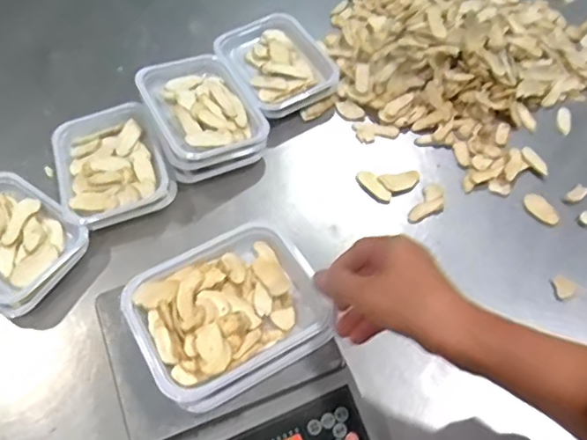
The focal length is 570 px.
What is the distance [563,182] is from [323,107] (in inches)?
11.79

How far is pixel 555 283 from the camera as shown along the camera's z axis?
0.594 m

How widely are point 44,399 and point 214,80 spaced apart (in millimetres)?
397

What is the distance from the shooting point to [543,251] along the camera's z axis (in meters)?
0.613

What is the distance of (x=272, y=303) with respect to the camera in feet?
1.511

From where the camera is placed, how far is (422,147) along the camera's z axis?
2.259 ft

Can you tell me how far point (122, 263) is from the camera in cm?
62.0

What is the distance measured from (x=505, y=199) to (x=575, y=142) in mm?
141

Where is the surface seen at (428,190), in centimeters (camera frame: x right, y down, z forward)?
(15.7, -3.4, 65.8)

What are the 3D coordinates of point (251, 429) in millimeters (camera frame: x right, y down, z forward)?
(-35, 174, 469)

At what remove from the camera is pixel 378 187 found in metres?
0.653

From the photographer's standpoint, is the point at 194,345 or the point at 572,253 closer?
the point at 194,345

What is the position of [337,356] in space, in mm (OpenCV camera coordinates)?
(37, 115, 474)

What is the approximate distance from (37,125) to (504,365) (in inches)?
24.41

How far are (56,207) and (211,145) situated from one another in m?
0.180

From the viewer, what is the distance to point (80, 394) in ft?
1.819

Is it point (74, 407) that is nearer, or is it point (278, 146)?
point (74, 407)

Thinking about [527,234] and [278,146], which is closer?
[527,234]

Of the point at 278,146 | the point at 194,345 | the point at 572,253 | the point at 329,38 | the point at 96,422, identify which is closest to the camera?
the point at 194,345

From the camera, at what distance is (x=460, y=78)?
0.698m

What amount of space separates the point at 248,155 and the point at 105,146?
16.6cm

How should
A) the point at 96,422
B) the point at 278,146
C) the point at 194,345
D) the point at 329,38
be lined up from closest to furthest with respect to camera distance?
1. the point at 194,345
2. the point at 96,422
3. the point at 278,146
4. the point at 329,38

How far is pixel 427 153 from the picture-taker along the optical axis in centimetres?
68.5
